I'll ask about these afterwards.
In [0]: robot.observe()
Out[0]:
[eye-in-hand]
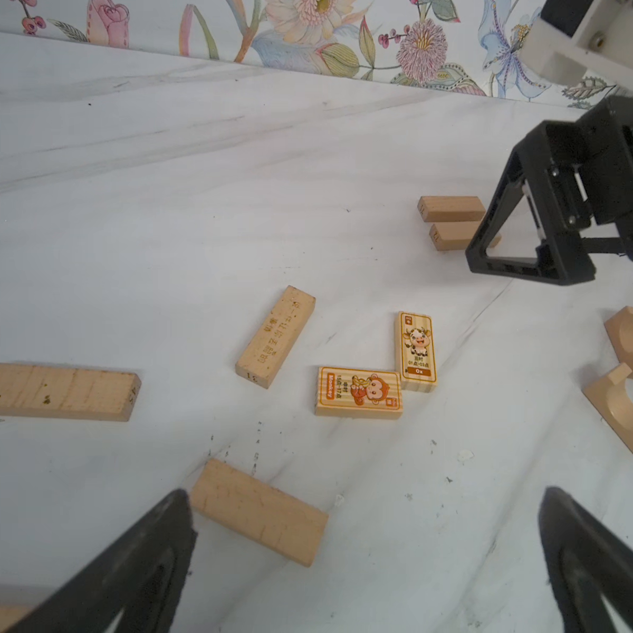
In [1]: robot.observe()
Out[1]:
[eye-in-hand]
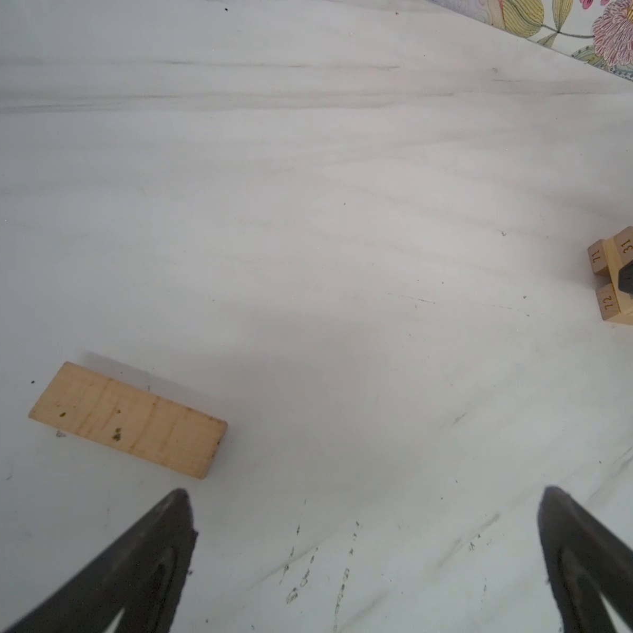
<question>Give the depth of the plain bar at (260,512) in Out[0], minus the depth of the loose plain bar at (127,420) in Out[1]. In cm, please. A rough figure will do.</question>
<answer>4 cm</answer>
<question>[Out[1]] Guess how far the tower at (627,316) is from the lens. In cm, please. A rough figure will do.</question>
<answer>Around 27 cm</answer>
